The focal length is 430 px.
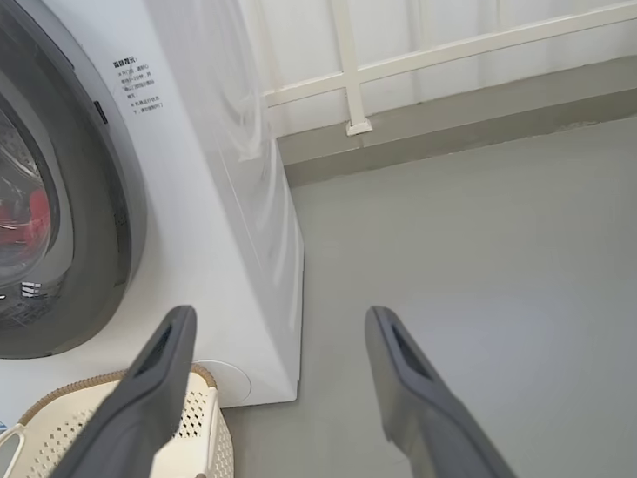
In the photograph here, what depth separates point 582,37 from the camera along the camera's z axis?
1.367 m

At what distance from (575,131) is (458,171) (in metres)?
0.321

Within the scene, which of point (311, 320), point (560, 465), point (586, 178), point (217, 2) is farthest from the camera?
point (586, 178)

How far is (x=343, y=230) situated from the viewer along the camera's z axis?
3.368 ft

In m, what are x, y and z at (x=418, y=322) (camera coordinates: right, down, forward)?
(0.164, 0.141, 0.728)

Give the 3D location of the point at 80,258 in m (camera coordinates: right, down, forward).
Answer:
(-0.242, 0.018, 0.409)

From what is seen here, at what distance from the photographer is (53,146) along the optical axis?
0.355 meters

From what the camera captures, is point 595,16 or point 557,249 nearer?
point 557,249

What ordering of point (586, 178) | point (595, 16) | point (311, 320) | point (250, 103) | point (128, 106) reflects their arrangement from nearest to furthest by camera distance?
point (128, 106), point (250, 103), point (311, 320), point (586, 178), point (595, 16)

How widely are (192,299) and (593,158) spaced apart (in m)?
0.984

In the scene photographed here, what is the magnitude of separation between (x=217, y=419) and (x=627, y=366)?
538 millimetres

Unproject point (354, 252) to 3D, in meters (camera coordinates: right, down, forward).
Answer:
(0.075, 0.032, 0.942)

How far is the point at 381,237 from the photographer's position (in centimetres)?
96.7

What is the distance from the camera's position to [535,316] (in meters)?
0.690

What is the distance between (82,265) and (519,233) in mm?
778

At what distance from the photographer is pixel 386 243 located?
945 millimetres

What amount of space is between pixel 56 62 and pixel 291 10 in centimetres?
104.8

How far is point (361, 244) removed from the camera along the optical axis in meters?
0.960

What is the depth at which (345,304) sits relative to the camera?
803 mm

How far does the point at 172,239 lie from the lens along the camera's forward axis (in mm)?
449

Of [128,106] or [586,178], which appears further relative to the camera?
[586,178]

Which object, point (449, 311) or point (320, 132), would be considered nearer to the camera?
point (449, 311)

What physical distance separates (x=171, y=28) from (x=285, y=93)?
95.0 centimetres
